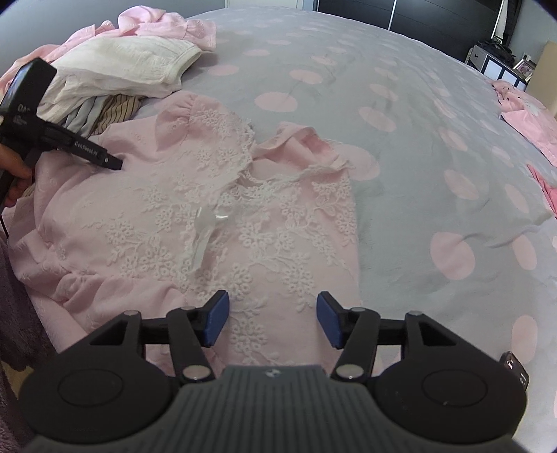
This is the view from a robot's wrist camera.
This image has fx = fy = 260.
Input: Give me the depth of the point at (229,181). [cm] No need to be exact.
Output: 23 centimetres.
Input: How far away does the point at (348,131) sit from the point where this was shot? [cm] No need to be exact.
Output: 37 centimetres.
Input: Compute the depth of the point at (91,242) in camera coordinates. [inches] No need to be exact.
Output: 7 inches.
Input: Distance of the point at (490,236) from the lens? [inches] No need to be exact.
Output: 11 inches.
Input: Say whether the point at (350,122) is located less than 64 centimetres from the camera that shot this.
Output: Yes.
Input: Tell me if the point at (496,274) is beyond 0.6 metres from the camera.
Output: No.
